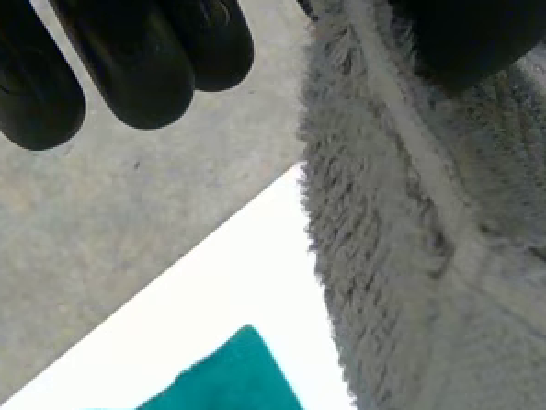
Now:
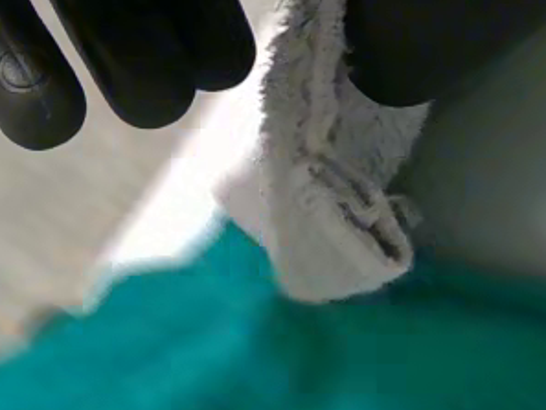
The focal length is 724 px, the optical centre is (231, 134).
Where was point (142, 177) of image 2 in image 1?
[111, 296]
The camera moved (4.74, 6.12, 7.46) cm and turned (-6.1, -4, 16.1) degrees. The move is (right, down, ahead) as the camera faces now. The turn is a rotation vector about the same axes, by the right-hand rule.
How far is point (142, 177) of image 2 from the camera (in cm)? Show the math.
In image 1: (111, 296)
Lens distortion: small
Corrected for the turn = (111, 296) rotated by (6.1, 4, -16.1) degrees = (201, 236)
Parallax in x = 201 - 142 = 59 px
Pixels from centre = 201 - 231 = -30 px
Depth = (focal length · move right - pixels from centre · move ahead) / parallax = (724 · 4.74 - (-30) · 7.46) / 59 = (3431.76 - (-223.8)) / 59 = 3655.56 / 59 = 62.0 cm
